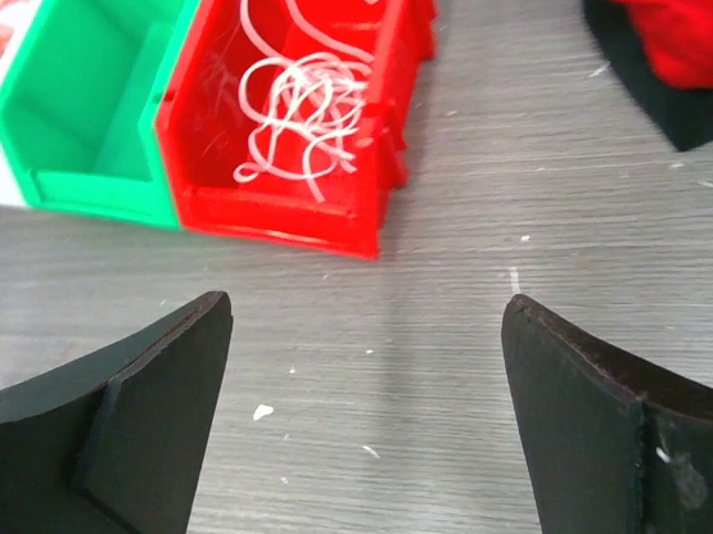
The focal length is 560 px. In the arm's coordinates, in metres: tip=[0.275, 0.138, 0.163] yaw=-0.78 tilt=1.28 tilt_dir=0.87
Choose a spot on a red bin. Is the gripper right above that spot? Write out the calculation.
Red bin: pixel (269, 209)
Spot straight below the gripper: (448, 384)
Gap right in the picture ≈ -0.083 m
Gap up in the picture ≈ 0.088 m
Picture right, in the arm's axes = (cos(yaw), sin(yaw)) = (cos(-0.78), sin(-0.78)) = (0.711, -0.703)
Picture up, in the arm's axes = (-sin(yaw), cos(yaw)) = (0.703, 0.711)
Move = gap right · picture right + gap up · picture up = -0.083 · (0.711, -0.703) + 0.088 · (0.703, 0.711) = (0.003, 0.121) m
New position = tip + move = (0.275, 0.138) + (0.003, 0.121) = (0.278, 0.259) m
Distance to move = √(0.003² + 0.121²) = 0.121 m
Lined up (within 0.02 m)? 0.121 ≥ 0.02, so no
